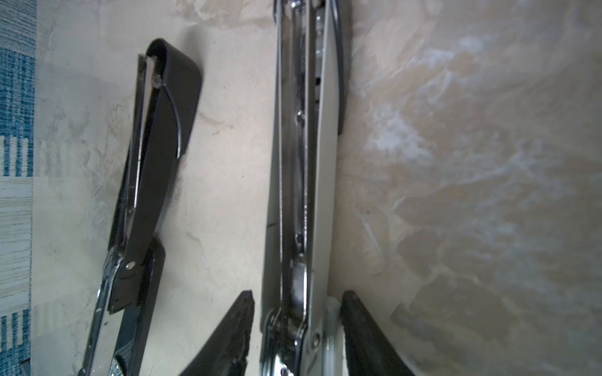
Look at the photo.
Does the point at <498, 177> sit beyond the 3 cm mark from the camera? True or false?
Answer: true
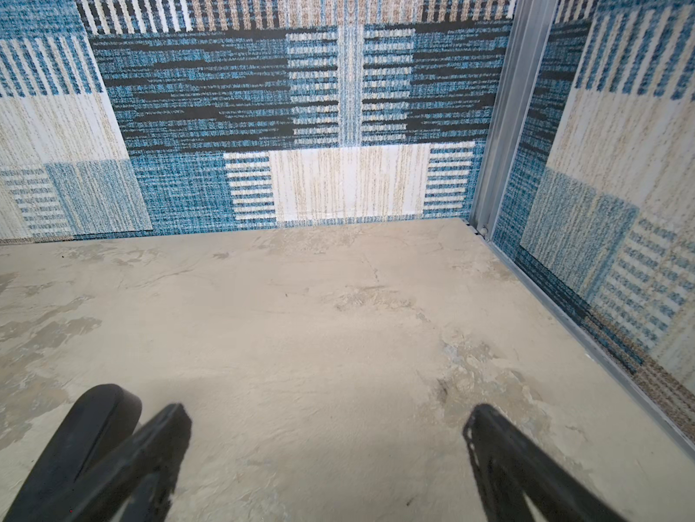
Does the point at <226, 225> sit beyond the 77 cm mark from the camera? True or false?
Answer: false
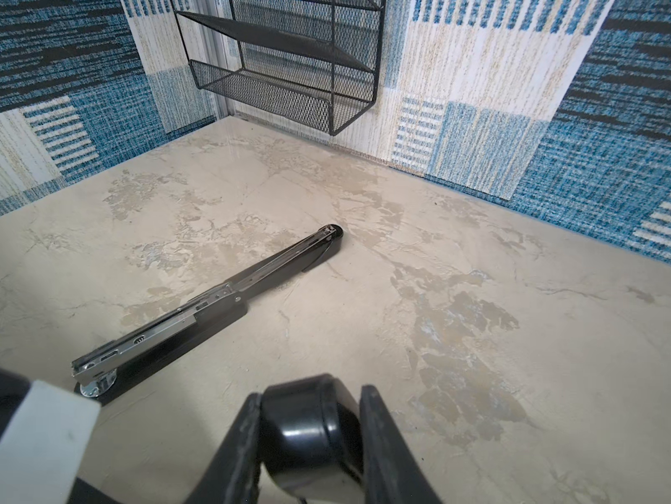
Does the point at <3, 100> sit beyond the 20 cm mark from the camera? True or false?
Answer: true
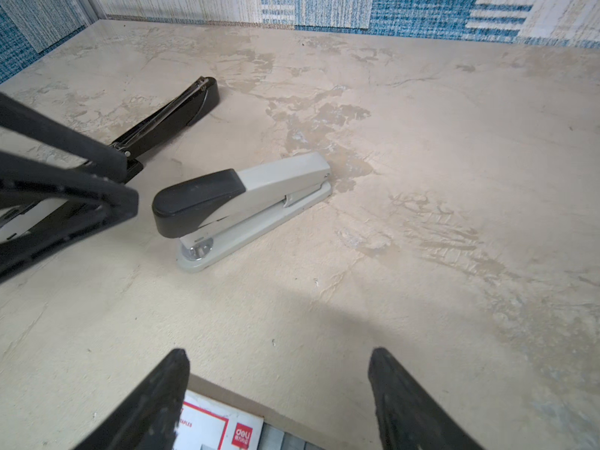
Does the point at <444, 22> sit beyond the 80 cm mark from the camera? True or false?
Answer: false
